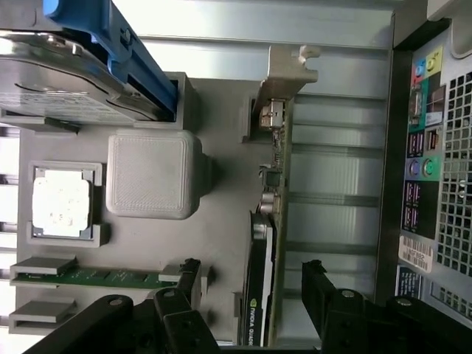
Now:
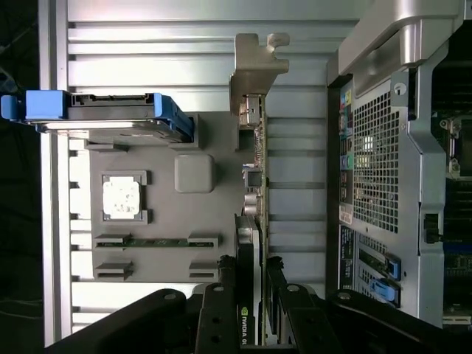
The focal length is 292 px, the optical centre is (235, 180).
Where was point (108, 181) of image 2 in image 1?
[43, 177]
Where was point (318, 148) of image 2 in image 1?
[371, 145]
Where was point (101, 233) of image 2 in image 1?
[30, 255]
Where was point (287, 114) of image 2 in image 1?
[324, 90]
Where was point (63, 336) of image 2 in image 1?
out of view
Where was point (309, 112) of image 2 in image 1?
[359, 89]
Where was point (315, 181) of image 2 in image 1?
[361, 194]
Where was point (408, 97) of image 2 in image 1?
out of view
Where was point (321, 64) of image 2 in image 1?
[383, 15]
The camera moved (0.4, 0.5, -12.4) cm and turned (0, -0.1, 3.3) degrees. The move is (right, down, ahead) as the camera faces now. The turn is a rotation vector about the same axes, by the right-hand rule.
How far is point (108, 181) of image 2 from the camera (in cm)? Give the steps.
Match in image 1: (43, 177)
Lens distortion: small
Corrected for the turn = (43, 177) rotated by (0, 0.1, -3.3) degrees = (44, 188)
Shift in x = 44 - 108 = -64 px
Pixels from centre = 44 - 235 = -191 px
Depth = (focal length * move right - pixels from centre * move ahead) / shift = (292 * 0.4 - (-191) * (-12.4)) / (-64) = (116.8 - 2368.4) / (-64) = -2251.6 / (-64) = 35.2 cm
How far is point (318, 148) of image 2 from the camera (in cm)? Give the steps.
Match in image 1: (371, 145)
Lens distortion: small
Corrected for the turn = (371, 145) rotated by (0, 0.1, -3.3) degrees = (369, 137)
Shift in x = 369 - 318 = 51 px
Pixels from centre = 369 - 235 = 134 px
Depth = (focal length * move right - pixels from centre * move ahead) / shift = (292 * 0.4 - 134 * (-12.4)) / 51 = (116.8 - (-1661.6)) / 51 = 1778.4 / 51 = 34.9 cm
